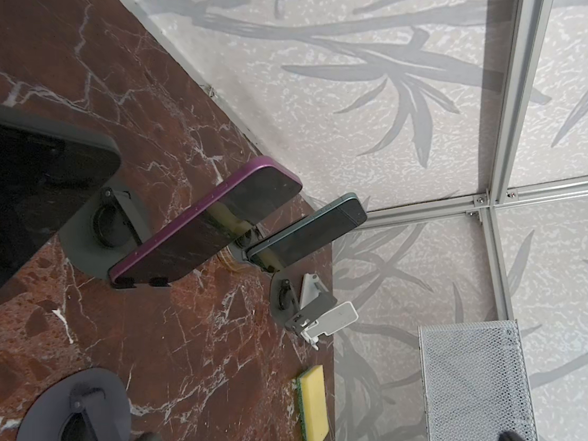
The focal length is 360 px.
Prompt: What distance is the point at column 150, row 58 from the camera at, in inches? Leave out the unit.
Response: 15.7

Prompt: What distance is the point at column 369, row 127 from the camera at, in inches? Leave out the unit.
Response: 23.8

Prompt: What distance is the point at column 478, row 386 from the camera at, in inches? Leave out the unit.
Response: 25.0

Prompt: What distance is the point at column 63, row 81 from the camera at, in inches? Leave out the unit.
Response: 12.1

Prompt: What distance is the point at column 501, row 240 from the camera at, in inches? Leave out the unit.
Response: 29.5

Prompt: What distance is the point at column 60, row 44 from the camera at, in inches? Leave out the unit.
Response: 12.3

